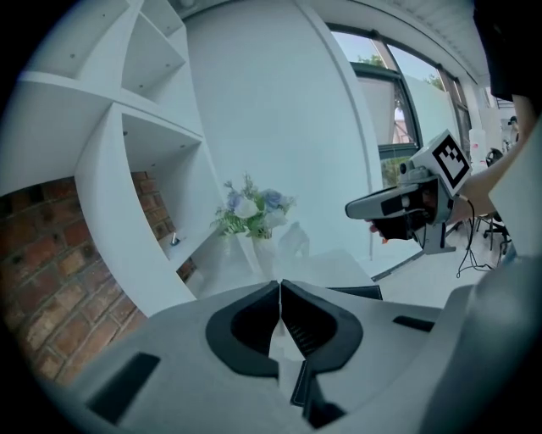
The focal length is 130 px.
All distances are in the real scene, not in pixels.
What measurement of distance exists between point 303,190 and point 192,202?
1.735ft

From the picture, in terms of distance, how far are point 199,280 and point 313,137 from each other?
0.851 metres

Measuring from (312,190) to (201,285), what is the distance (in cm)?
69.4

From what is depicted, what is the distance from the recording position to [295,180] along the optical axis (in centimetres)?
65.9

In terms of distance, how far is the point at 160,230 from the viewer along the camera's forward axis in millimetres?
400

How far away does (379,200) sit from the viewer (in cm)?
13.8

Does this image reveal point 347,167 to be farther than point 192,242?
Yes

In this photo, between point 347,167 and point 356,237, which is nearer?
point 347,167

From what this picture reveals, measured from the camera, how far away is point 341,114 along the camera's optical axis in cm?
54.6

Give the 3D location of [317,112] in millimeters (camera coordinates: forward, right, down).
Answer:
(545, 231, -555)

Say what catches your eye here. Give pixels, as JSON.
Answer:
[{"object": "tissue", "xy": [291, 239]}]

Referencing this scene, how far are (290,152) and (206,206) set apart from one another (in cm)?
48.8

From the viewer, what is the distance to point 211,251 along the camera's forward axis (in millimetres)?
424

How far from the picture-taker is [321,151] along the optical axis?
61.0 cm

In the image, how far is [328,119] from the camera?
1.825 feet

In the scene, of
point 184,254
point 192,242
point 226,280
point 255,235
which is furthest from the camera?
point 226,280

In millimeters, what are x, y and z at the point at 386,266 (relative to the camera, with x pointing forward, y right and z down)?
(899, 1031, 450)

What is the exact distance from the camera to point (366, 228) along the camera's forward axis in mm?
755
